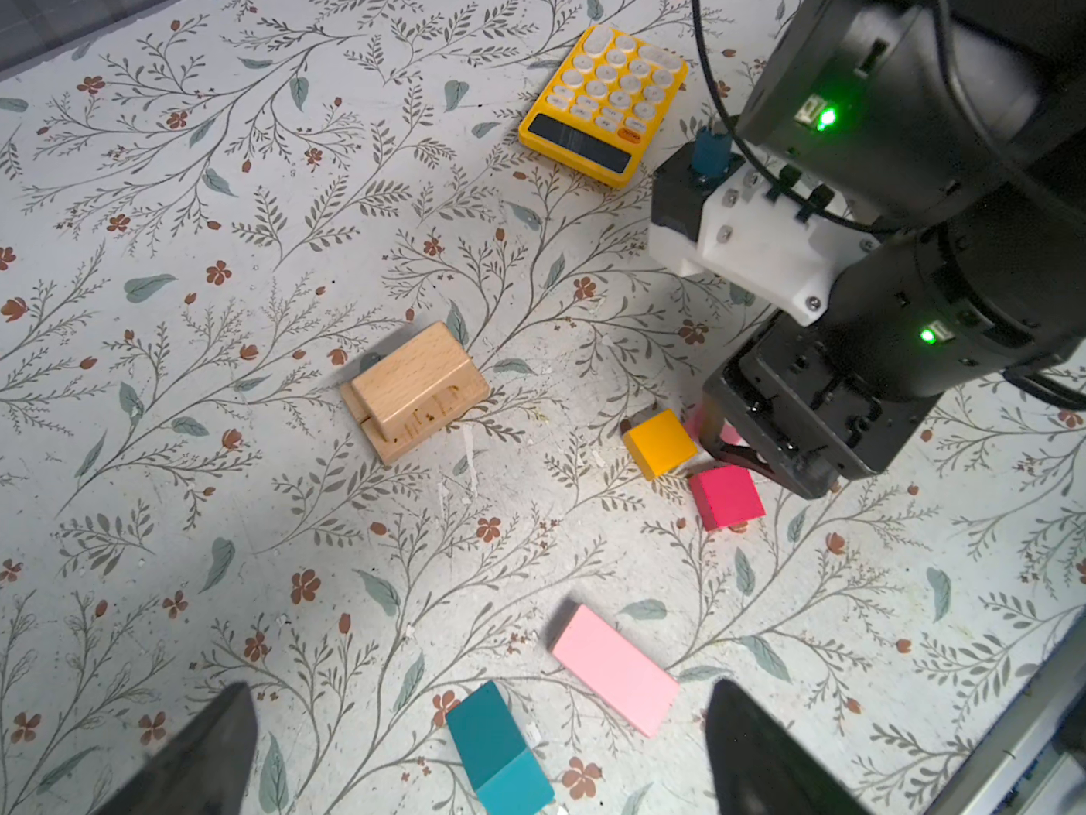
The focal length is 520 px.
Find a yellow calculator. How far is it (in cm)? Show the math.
Location: (605, 107)
Opposite edges: (553, 75), (658, 129)
Size in pixels = √((658 - 553)² + (129 - 75)²) = 118 px
Real size ≈ 8.8 cm
Distance = focal length × real size / size in pixels = 520 × 8.8 / 118 = 38.8 cm
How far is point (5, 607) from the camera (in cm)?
27.7
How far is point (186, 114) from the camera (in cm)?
38.8
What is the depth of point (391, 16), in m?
0.427
